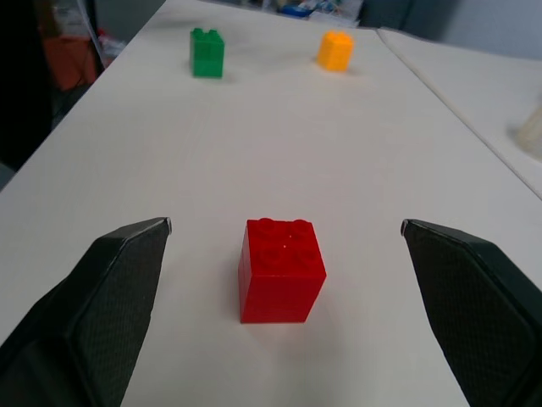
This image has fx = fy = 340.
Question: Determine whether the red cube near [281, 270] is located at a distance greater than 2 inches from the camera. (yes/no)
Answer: Yes

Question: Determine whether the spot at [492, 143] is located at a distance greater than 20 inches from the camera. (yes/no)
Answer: No

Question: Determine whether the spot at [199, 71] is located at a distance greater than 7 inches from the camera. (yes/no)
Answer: Yes

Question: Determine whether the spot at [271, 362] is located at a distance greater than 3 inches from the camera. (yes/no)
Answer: Yes

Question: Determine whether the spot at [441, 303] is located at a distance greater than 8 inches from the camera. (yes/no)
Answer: No

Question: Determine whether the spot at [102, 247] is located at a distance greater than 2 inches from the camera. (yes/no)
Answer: Yes

